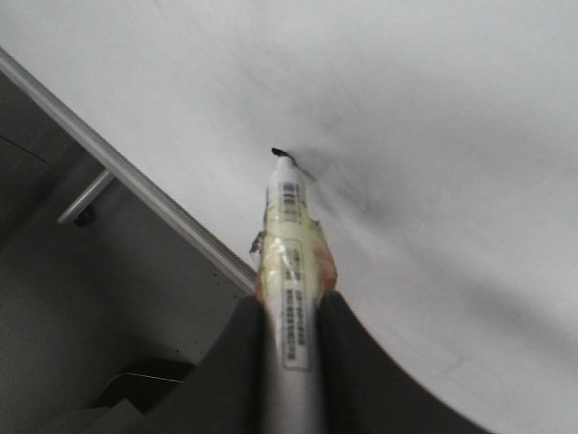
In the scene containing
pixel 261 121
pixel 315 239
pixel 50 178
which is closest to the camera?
pixel 315 239

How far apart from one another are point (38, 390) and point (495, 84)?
133.3 centimetres

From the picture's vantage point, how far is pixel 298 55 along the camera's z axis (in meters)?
0.147

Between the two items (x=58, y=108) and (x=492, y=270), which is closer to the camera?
(x=492, y=270)

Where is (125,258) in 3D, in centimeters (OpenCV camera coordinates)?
(-44.3, 13.4, 118.0)

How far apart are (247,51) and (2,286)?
1.332m

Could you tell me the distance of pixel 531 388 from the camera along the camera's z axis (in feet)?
0.527

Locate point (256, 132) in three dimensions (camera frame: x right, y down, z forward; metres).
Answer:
(-0.015, -0.030, 0.179)

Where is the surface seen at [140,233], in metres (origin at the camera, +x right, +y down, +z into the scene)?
(-0.408, 0.070, 1.189)

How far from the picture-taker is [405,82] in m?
0.129

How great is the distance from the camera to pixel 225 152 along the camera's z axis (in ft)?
0.654

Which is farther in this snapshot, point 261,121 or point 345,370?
point 261,121

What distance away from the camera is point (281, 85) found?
0.521ft

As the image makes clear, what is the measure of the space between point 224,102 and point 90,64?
94mm

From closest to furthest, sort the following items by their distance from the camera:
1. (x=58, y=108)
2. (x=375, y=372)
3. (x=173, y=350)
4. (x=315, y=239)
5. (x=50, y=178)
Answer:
(x=375, y=372), (x=315, y=239), (x=58, y=108), (x=173, y=350), (x=50, y=178)

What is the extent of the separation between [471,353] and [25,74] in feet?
0.989

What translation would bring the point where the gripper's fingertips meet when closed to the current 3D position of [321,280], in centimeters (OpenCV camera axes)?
(0.7, -1.2, 0.3)

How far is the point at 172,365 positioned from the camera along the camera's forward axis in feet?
3.524

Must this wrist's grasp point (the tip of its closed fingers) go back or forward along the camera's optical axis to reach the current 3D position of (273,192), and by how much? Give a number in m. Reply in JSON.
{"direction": "forward", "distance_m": 0.030}

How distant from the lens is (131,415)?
89.3 centimetres

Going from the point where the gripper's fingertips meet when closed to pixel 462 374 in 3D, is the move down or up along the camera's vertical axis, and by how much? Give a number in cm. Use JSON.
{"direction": "down", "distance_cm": 3.5}

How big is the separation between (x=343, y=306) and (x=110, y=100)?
0.614 ft

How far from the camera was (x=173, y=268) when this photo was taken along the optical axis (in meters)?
1.154

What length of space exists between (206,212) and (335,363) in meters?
0.164

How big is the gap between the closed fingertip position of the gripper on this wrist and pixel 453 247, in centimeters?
6.5

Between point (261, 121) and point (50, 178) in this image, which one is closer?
point (261, 121)

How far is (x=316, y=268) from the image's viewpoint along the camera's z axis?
4.73 inches
